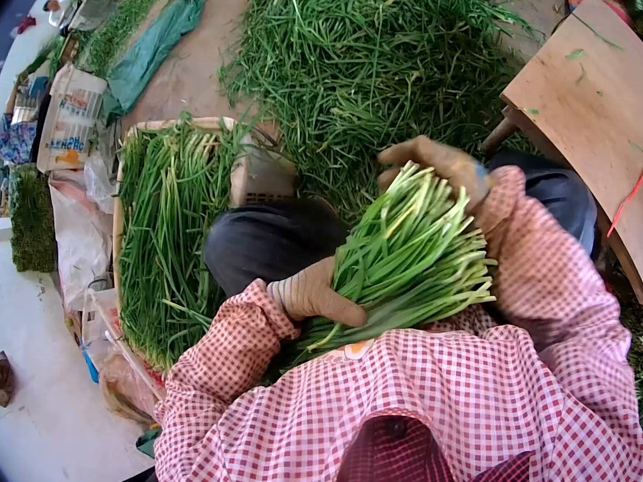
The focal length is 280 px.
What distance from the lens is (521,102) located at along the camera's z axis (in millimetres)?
276

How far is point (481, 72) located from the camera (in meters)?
0.583

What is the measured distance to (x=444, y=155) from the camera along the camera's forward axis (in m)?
0.240

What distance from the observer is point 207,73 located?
35.60 inches

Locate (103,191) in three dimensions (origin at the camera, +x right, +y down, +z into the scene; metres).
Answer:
(-1.067, -0.233, 0.998)

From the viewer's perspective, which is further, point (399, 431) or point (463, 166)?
point (463, 166)

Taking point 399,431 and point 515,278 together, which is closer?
point 399,431

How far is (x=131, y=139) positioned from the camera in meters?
0.567

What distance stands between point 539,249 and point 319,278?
0.249m

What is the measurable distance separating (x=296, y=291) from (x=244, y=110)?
80.5 centimetres

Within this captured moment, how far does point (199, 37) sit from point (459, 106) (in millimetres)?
1152

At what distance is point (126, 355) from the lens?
29.04 inches

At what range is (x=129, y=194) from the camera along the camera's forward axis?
2.083ft

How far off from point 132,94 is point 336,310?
1.513 m

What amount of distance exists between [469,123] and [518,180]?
1.626 ft

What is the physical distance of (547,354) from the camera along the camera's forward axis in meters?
0.182

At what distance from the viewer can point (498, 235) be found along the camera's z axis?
0.246 metres

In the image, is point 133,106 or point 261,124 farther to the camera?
point 133,106

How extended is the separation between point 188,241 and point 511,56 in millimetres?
1041

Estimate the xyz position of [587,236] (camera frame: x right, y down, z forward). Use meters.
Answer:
(0.342, -0.006, 0.231)

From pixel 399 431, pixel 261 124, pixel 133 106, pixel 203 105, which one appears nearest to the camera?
pixel 399 431

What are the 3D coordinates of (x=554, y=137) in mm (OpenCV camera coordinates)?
(329, -154, 267)

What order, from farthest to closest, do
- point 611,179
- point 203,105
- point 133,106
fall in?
point 133,106 → point 203,105 → point 611,179
